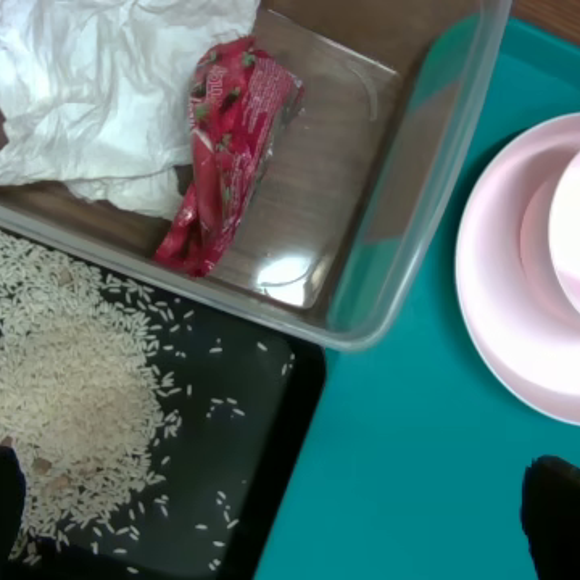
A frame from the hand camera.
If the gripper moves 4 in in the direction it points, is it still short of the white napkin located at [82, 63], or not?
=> Yes.
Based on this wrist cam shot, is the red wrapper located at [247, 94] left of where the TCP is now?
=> Yes.
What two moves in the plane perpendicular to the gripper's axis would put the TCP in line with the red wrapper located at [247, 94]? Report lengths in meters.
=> 0.014 to the left and 0.046 up
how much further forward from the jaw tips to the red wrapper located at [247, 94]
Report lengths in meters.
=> 0.208
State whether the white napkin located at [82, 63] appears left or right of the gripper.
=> left
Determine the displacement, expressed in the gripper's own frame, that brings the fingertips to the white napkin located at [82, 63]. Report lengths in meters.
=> 0.096 to the left, 0.060 up and 0.212 forward
